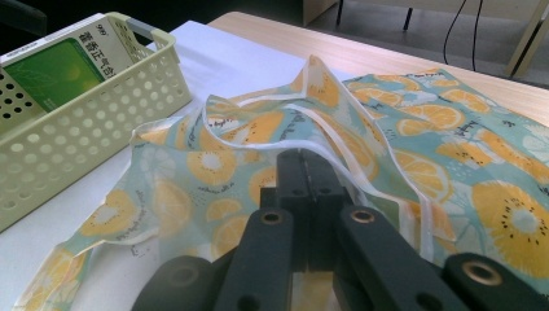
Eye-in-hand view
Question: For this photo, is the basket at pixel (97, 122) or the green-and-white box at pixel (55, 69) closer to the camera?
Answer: The basket

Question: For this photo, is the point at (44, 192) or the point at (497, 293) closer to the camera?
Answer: The point at (497, 293)

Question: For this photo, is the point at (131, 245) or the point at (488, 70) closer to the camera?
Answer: The point at (131, 245)

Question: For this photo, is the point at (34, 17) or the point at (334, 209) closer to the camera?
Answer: The point at (334, 209)

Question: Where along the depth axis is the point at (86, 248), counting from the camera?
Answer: 0.235 metres

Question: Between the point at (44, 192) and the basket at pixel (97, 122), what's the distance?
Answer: 0.092 metres

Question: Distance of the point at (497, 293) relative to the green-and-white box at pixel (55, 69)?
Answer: 0.491 metres

